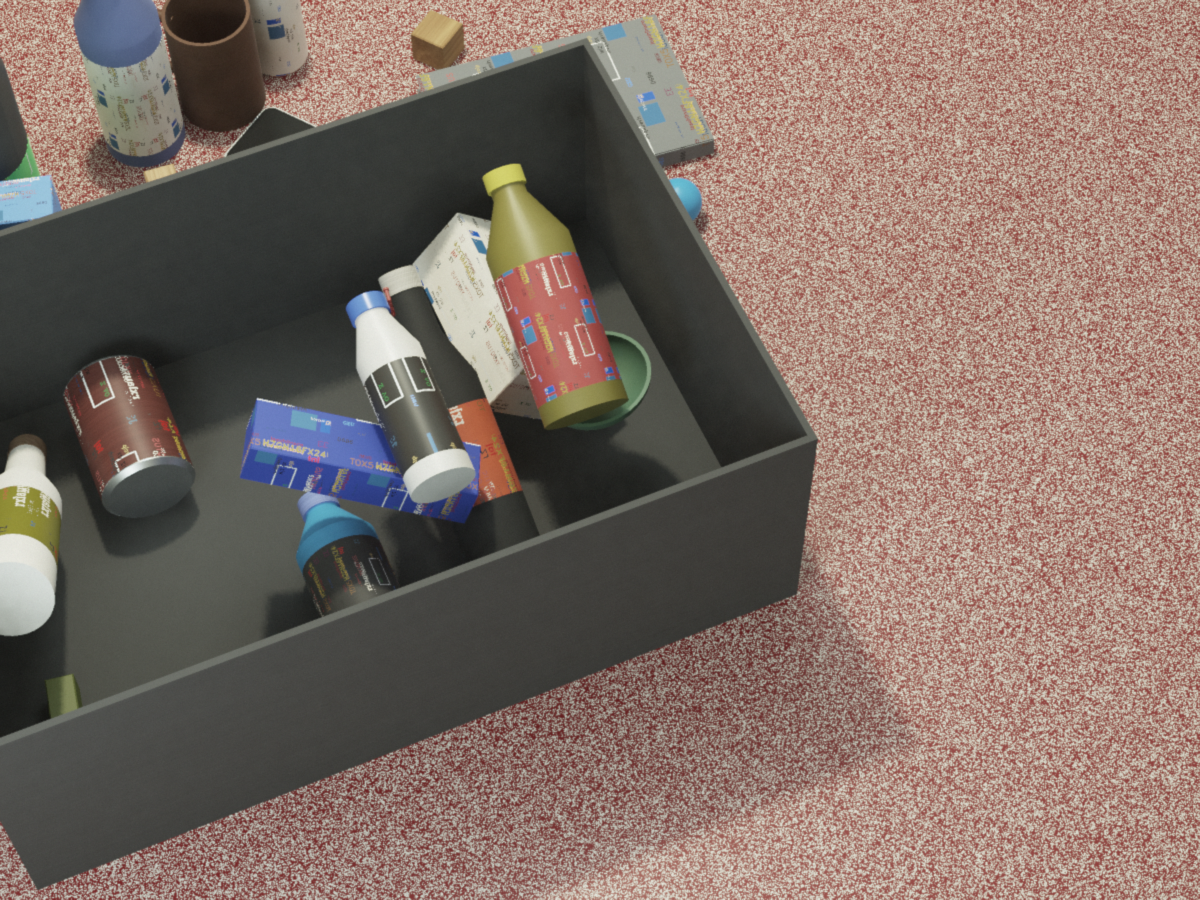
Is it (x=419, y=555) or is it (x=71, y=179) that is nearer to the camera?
(x=419, y=555)

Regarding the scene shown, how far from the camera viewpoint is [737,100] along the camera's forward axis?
208.0 centimetres

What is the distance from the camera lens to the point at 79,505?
1857mm

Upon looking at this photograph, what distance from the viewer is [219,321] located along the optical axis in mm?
1912

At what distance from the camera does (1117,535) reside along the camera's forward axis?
1.842m

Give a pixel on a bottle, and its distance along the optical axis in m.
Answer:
(27, 538), 1.687 m

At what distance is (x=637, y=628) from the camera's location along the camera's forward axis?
5.738 feet

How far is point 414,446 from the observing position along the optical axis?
65.84 inches

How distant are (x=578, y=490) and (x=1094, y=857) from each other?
0.481 m

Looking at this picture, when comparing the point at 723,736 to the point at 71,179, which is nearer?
the point at 723,736

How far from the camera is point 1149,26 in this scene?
6.969 ft

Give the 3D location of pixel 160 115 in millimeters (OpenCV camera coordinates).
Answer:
(-370, -282, 2000)

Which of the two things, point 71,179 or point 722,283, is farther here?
point 71,179

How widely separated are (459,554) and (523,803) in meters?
0.213

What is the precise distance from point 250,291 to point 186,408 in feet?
0.352

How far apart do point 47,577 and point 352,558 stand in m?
0.224

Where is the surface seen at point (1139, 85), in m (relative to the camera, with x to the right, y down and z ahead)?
(0.474, -0.320, 2.087)

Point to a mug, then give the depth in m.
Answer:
(214, 62), 1.989 m

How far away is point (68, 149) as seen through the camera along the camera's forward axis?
2.053 metres
